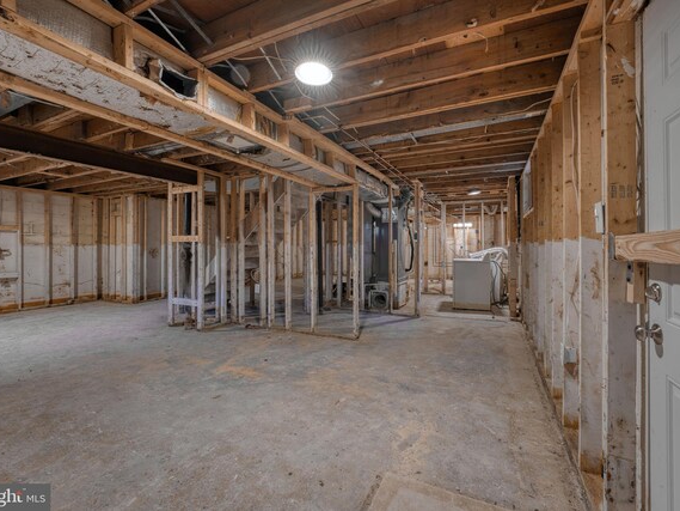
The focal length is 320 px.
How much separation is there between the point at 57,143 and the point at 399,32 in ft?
11.0

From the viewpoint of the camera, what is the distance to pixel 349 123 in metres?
3.05

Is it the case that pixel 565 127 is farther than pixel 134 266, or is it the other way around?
pixel 134 266

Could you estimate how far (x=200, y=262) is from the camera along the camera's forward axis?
4495mm

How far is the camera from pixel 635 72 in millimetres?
1196

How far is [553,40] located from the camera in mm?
1893

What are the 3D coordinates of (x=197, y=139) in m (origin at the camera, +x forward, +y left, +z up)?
(2.53, 1.12, 0.91)

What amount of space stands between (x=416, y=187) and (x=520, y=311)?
2681mm

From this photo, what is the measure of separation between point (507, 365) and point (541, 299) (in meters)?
0.72

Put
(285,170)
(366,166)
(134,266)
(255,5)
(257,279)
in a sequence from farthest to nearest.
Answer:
(134,266)
(257,279)
(366,166)
(285,170)
(255,5)

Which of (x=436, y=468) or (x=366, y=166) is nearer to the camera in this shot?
(x=436, y=468)

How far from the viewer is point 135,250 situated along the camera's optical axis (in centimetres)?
694

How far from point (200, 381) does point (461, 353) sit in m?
2.63

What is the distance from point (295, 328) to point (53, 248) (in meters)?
5.64

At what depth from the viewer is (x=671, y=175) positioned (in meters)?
0.97

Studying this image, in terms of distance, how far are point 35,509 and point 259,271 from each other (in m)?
3.43

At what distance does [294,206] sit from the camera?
4.82 metres

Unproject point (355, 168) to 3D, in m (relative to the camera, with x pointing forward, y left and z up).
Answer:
(4.06, -0.21, 1.12)

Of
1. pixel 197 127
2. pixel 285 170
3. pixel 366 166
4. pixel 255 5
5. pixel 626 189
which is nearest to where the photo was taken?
pixel 626 189

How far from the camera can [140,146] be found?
11.5 ft

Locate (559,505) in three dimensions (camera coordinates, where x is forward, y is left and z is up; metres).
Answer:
(1.41, -1.00, -1.14)

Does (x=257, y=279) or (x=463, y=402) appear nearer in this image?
(x=463, y=402)

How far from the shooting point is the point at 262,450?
1.83 meters
